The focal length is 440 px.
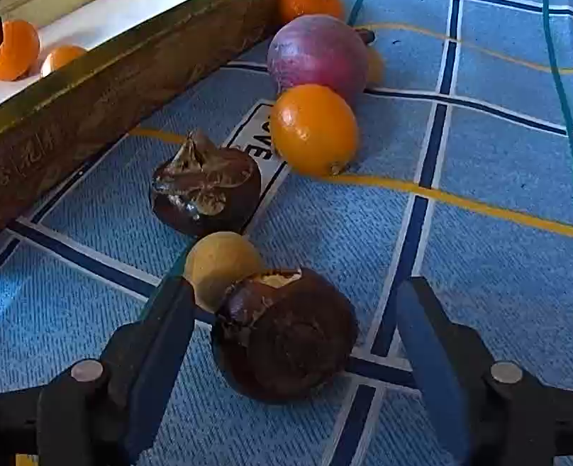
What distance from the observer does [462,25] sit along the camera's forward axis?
0.290 m

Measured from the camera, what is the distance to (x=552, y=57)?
0.259 meters

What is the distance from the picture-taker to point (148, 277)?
0.517 ft

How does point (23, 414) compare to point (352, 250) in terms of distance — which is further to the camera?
point (352, 250)

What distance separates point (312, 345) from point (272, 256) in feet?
0.199

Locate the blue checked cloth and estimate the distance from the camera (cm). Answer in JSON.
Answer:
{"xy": [537, 139], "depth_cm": 20.1}

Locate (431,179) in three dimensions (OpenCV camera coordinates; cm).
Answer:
(6.4, -2.2, 18.3)

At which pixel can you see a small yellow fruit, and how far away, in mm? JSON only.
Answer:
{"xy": [221, 263], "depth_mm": 132}

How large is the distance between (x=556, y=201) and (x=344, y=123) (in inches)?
4.15

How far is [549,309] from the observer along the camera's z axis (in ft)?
0.455

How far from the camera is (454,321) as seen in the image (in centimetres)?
14.0

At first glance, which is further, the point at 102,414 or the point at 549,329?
the point at 549,329

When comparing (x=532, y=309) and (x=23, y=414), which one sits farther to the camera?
(x=532, y=309)

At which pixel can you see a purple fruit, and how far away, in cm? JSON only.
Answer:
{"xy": [318, 57], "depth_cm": 18.7}

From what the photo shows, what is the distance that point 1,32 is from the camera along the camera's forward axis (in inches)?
4.13

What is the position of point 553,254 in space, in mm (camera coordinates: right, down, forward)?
(108, 12, 154)

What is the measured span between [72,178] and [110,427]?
0.523ft

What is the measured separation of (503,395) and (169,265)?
12.4 cm

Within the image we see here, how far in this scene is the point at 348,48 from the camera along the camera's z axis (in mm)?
189

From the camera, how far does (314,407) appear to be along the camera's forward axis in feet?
0.410

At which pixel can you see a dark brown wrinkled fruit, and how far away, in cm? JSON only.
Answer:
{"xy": [285, 334], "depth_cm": 10.2}
